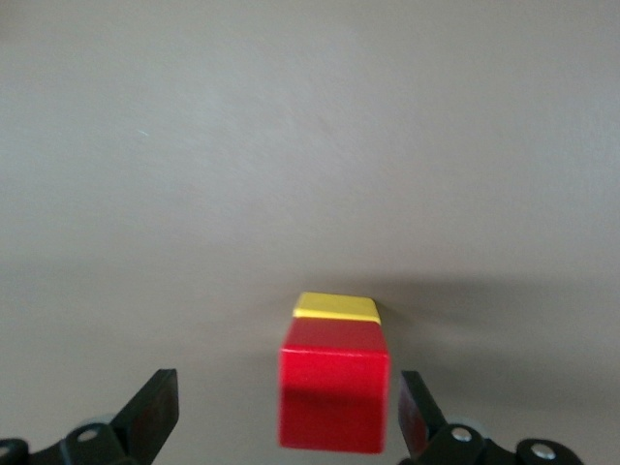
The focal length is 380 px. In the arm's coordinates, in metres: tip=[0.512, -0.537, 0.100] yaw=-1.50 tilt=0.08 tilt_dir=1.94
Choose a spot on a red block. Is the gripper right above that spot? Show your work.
Red block: pixel (334, 360)
Where the gripper would land: (292, 366)
Offset right in the picture: about 0.020 m
Offset up in the picture: about 0.003 m
Picture right, in the arm's axes = (cos(yaw), sin(yaw)) = (cos(-1.50), sin(-1.50)) = (0.071, -0.997)
Picture up, in the arm's axes = (-sin(yaw), cos(yaw)) = (0.997, 0.071)
Move = offset right * picture right + offset up * picture up = 0.020 * (0.071, -0.997) + 0.003 * (0.997, 0.071) = (0.004, -0.020) m
New position = tip + move = (0.512, -0.537) + (0.004, -0.020) = (0.516, -0.557) m
Distance to move = sqrt(0.004^2 + (-0.020)^2) = 0.02040 m
Lined up (within 0.02 m)? 0.02040 >= 0.02, so no
